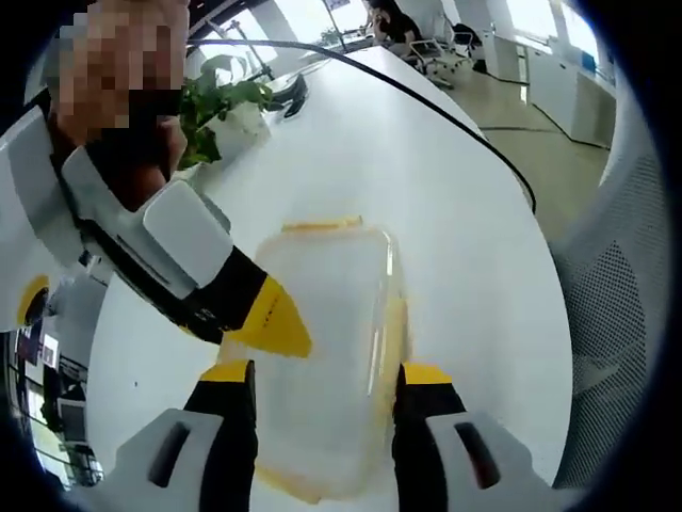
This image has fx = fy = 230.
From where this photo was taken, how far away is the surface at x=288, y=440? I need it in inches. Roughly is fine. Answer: Around 6 in.
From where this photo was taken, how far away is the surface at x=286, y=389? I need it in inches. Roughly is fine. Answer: Around 7 in.
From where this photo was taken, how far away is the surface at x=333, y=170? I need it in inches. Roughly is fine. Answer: Around 12 in.
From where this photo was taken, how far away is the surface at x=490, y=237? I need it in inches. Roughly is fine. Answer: Around 7 in.
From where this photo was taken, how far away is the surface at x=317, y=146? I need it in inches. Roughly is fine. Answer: Around 15 in.
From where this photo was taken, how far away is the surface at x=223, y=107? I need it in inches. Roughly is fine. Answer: Around 16 in.
